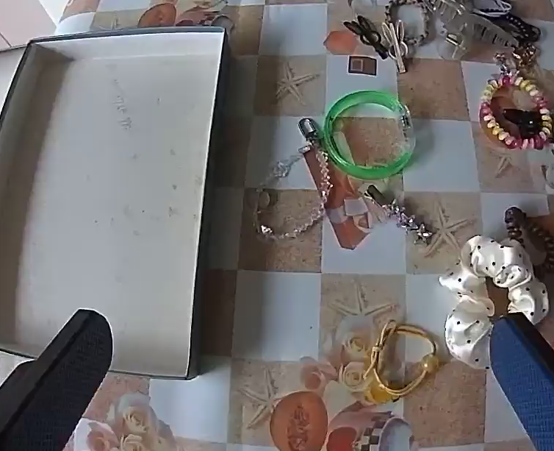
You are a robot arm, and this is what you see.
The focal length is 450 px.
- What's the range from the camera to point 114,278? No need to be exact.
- 35 centimetres
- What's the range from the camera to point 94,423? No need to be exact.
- 32 centimetres
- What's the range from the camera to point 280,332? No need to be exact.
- 33 centimetres
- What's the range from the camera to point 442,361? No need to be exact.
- 31 centimetres
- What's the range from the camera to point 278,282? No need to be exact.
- 34 centimetres
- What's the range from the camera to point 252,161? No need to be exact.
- 37 centimetres
